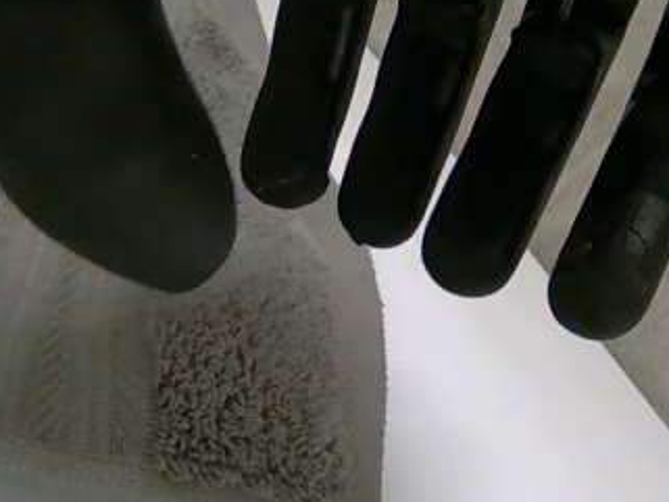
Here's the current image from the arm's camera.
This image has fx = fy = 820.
[request] How much farther from the viewer is the spot at pixel (538, 419) than the spot at pixel (3, 475)?
[reply] Something like 19.0 cm.
[request] The spot at pixel (3, 475) from the spot at pixel (459, 480), distance?
[reply] Approximately 14.4 cm.
[request] Would you say the spot at pixel (528, 461) lies more than 60 cm from where the camera is? Yes or no?
[reply] No.
[request] Which is closer to where the photo was taken from, the spot at pixel (567, 398) or the spot at pixel (561, 490)?
[reply] The spot at pixel (561, 490) is in front.
[request] Give me the direct distance from the spot at pixel (488, 398) to the spot at pixel (561, 490).
[reply] About 4.2 cm apart.
[request] Depth of the spot at pixel (459, 480) from the viewer?
[reply] 24.0 cm or so.
[request] Find the real distance, not the image one, between the spot at pixel (567, 398) and the spot at pixel (538, 419).
[reply] ~5.3 cm
[request] How far away does the spot at pixel (488, 398) sit from the point where this was shot?
[reply] Depth: 30.4 cm.
